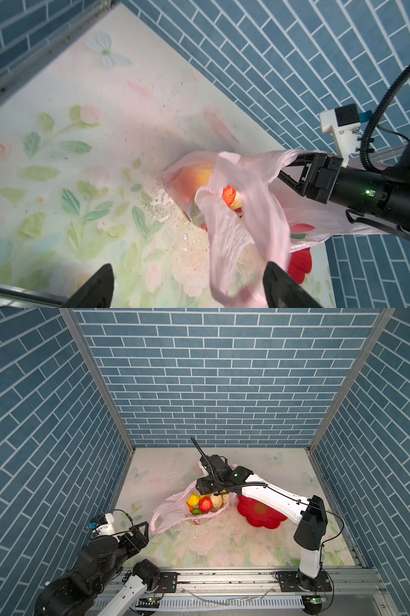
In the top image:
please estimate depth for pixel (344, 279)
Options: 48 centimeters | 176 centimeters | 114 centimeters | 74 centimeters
74 centimeters
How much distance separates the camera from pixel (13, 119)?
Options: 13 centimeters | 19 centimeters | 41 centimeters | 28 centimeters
28 centimeters
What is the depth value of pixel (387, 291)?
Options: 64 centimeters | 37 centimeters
64 centimeters
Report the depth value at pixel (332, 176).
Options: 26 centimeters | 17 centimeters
26 centimeters
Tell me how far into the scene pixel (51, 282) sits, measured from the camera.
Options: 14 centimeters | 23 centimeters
23 centimeters
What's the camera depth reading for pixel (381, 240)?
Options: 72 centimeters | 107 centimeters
72 centimeters
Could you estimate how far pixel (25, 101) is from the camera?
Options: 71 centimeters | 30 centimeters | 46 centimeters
30 centimeters
